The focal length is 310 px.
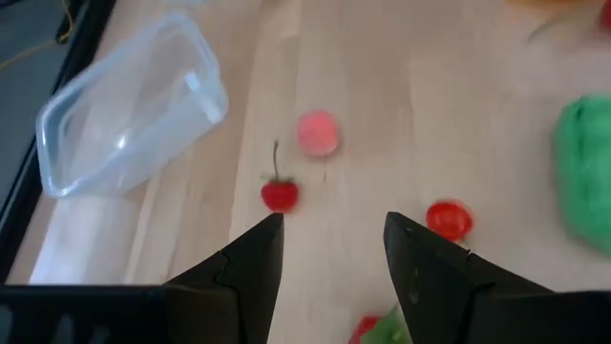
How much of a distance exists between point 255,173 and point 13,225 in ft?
0.882

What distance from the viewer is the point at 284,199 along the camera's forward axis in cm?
21.7

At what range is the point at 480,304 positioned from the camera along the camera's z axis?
2.25 inches

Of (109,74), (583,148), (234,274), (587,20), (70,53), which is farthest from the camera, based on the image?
(70,53)

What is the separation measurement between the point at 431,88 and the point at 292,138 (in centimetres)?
11.2

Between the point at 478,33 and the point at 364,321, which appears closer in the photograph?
the point at 364,321

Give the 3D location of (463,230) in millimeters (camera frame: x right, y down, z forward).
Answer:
(85, 30, 169)

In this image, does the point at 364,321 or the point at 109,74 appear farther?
the point at 109,74

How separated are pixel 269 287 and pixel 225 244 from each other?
0.523ft

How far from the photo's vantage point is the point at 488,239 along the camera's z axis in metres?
0.179

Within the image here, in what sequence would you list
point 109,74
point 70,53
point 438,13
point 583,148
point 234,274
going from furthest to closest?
point 70,53
point 109,74
point 438,13
point 583,148
point 234,274

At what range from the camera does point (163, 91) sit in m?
0.324

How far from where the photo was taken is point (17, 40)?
2450mm

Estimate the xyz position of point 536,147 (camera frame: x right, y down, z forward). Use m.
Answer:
(0.141, -0.017, 0.190)

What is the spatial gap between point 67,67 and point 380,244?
1.402 feet

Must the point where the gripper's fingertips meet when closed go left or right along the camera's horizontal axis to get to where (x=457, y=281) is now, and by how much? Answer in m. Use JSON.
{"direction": "right", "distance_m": 0.021}

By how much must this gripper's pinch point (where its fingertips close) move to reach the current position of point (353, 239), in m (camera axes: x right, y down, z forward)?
(0.020, 0.023, 0.094)

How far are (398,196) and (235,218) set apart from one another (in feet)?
0.401

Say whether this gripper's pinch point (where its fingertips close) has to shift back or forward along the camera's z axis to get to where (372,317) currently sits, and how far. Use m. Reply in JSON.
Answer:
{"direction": "forward", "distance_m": 0.070}

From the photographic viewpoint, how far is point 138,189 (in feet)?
0.927

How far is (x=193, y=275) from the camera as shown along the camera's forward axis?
0.210ft

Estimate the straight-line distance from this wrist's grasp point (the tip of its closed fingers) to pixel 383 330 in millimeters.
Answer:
83

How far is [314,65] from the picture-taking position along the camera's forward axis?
273 millimetres

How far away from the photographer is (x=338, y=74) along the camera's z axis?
26.1 centimetres

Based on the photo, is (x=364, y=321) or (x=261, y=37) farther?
(x=261, y=37)

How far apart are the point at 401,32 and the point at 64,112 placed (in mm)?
319

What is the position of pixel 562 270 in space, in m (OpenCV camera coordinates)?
(0.135, 0.051, 0.163)
